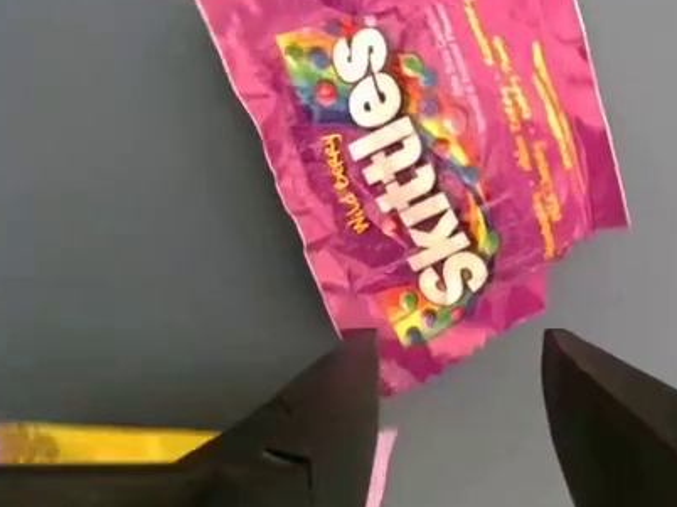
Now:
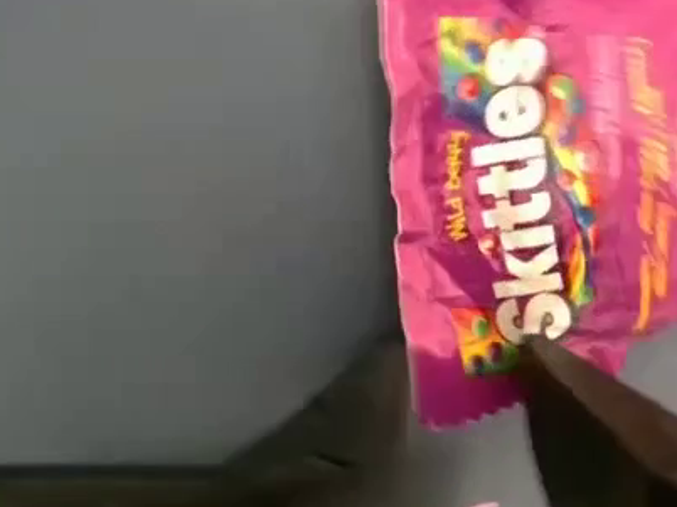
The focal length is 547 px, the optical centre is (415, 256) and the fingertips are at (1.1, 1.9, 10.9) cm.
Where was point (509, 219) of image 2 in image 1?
[402, 198]
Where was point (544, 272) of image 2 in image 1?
[449, 235]
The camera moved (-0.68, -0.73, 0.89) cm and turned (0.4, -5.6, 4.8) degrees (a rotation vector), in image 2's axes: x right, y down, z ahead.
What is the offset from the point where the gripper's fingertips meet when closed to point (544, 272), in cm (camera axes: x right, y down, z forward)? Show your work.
In image 1: (449, 235)
Lens distortion: small
Without the rotation = (449, 235) rotated by (-0.4, 5.6, -4.8) degrees = (501, 234)
Disparity in x = 501 - 544 = -43 px
Pixels from centre = 501 - 415 = 86 px
Depth = (focal length * move right - pixels from centre * move ahead) / disparity = (547 * (-0.68) - 86 * 0.89) / (-43) = (-371.96 - 76.54) / (-43) = -448.5 / (-43) = 10.4 cm
Right of the camera = (x - centre x) * depth / focal length = (544 - 415) * 10.4 / 547 = 2.5 cm
Down from the camera = (y - centre y) * depth / focal length = (272 - 256) * 10.4 / 547 = 0.3 cm
From the fingertips = (right, down, depth) - fingertips = (2.5, 0.3, 10.4) - (1.1, 1.9, 10.9) = (1.4, -1.6, -0.5) cm
Is that point where the fingertips would close? maybe
